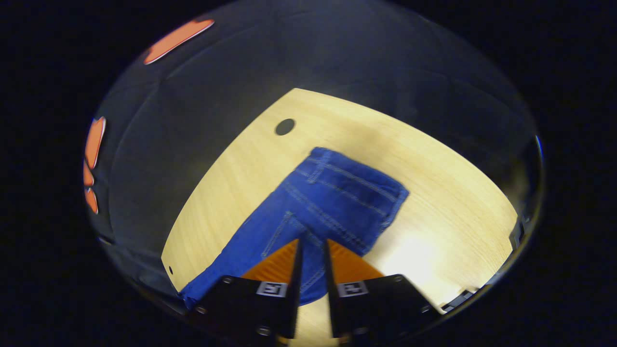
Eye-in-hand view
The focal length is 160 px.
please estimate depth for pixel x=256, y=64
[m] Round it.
0.28 meters
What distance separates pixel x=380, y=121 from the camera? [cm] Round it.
26 centimeters
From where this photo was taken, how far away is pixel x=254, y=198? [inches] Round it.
11 inches
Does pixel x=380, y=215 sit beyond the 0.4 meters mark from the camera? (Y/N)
N
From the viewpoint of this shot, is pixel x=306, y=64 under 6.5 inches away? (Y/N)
N
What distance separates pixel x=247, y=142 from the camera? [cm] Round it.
38 centimeters
